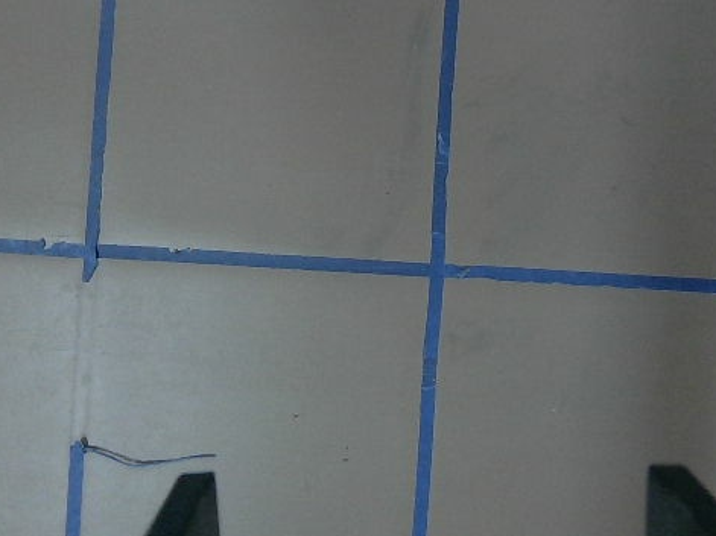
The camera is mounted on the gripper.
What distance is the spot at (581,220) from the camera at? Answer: 50.2 cm.
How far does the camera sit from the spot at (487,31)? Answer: 49.4 cm.
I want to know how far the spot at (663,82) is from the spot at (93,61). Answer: 41.0 cm.
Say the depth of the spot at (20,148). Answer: 50.4 cm.
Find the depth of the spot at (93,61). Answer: 49.9 cm.
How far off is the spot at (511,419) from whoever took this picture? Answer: 51.1 cm.
